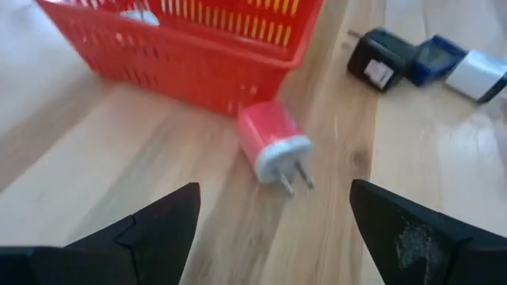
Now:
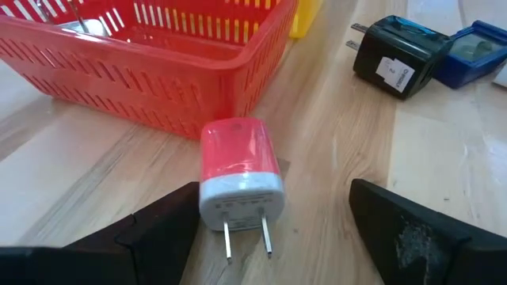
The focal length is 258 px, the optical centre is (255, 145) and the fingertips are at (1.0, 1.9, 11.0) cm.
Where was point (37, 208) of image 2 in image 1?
[101, 184]
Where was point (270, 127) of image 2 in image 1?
[288, 108]
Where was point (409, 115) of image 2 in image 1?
[387, 105]
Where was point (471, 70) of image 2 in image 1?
[430, 73]
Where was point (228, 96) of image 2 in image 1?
[276, 86]
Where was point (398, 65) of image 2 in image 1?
[382, 66]
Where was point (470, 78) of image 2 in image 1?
[429, 79]
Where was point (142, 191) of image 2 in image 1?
[195, 159]
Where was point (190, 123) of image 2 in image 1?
[237, 104]
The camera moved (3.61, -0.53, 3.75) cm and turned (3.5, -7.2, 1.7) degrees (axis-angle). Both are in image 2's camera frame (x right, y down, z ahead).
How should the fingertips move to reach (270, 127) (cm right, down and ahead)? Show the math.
Match in image 1: (288, 108)
Lens distortion: small
Without the rotation = (288, 108) rotated by (-3.5, 7.2, -1.7) degrees = (320, 122)
Shift in x = 320 − 270 = 50 px
Pixels from centre = 320 − 255 = 65 px
Depth = (focal length × move right − pixels from centre × move ahead) ÷ shift = (258 × 3.61 − 65 × 3.75) ÷ 50 = (931.38 − 243.75) ÷ 50 = 687.63 ÷ 50 = 13.8 cm
Right of the camera = (x − centre x) × depth ÷ focal length = (270 − 255) × 13.8 ÷ 258 = 0.8 cm
Down from the camera = (y − centre y) × depth ÷ focal length = (127 − 145) × 13.8 ÷ 258 = -1.0 cm
From the fingertips = (right, down, depth) − fingertips = (0.8, -1.0, 13.8) − (1.0, 1.9, 11.0) = (-0.2, -2.9, 2.8) cm
Between the fingers? no
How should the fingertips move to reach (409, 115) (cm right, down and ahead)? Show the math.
Match in image 1: (387, 105)
Lens distortion: small
Without the rotation = (387, 105) rotated by (-3.5, 7.2, -1.7) degrees = (428, 114)
Shift in x = 428 − 409 = 19 px
Pixels from centre = 428 − 255 = 173 px
Depth = (focal length × move right − pixels from centre × move ahead) ÷ shift = (258 × 3.61 − 173 × 3.75) ÷ 19 = (931.38 − 648.75) ÷ 19 = 282.63 ÷ 19 = 14.9 cm
Right of the camera ≈ 9.1 cm
Down from the camera ≈ -1.7 cm
From the fingertips = (right, down, depth) − fingertips = (9.1, -1.7, 14.9) − (1.0, 1.9, 11.0) = (8.1, -3.6, 3.9) cm
Between the fingers? no
